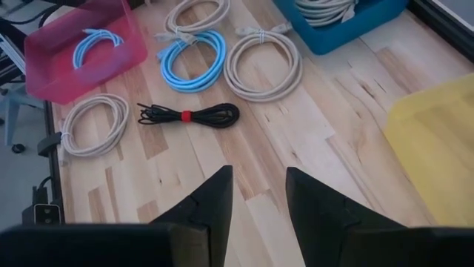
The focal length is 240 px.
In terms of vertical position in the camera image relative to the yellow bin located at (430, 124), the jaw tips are further down.
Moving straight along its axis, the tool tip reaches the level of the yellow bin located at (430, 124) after 23.1 cm.
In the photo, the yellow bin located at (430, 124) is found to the right of the gripper.
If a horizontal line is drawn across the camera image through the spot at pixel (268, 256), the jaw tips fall above it.
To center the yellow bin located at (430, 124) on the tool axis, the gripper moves 26.8 cm right and 5.1 cm down.
